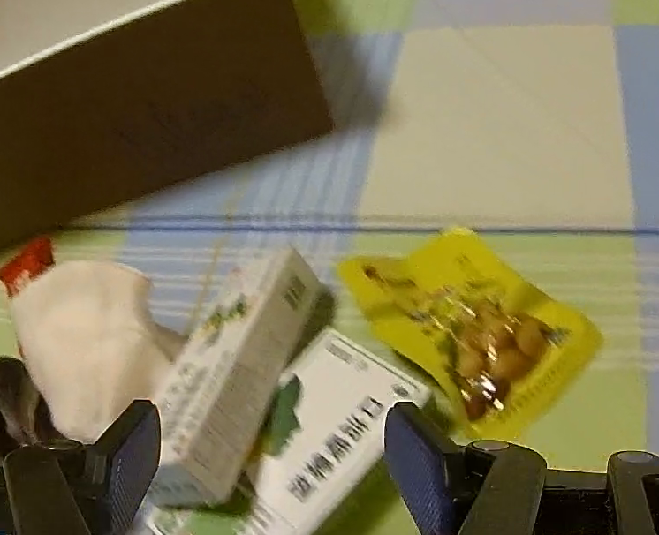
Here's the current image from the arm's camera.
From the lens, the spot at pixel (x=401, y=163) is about 37 cm away.
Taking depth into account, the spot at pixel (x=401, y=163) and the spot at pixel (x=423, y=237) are 5 cm apart.
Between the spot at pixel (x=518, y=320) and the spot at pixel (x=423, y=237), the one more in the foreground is the spot at pixel (x=518, y=320).
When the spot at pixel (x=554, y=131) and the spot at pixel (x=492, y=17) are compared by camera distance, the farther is the spot at pixel (x=492, y=17).
